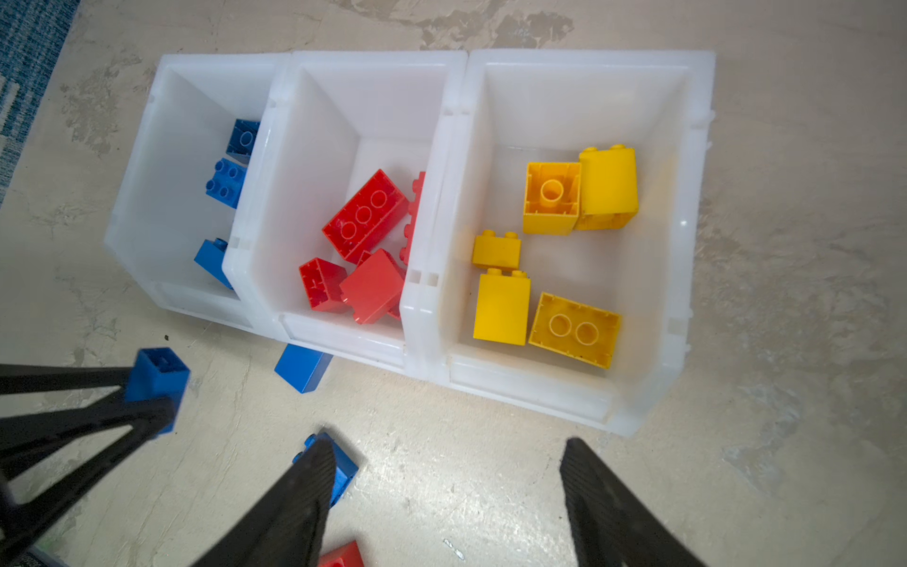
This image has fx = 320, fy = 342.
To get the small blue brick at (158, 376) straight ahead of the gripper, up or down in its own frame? down
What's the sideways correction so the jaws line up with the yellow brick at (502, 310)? right 3.5 centimeters
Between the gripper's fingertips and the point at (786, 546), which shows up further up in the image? the gripper's fingertips
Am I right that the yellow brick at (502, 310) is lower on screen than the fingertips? no
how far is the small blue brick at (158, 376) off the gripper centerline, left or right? left 16.9 centimeters
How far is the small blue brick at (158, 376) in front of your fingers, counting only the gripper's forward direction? 8.4 centimeters
